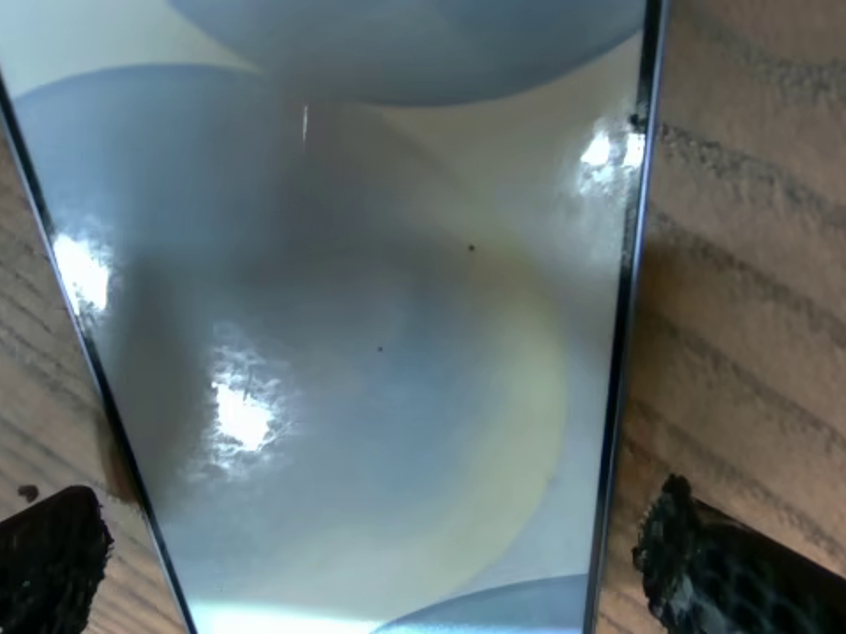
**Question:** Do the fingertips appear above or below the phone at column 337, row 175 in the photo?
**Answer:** below

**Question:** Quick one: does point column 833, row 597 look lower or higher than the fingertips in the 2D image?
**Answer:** lower

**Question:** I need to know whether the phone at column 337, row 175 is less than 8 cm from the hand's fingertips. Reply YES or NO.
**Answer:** YES

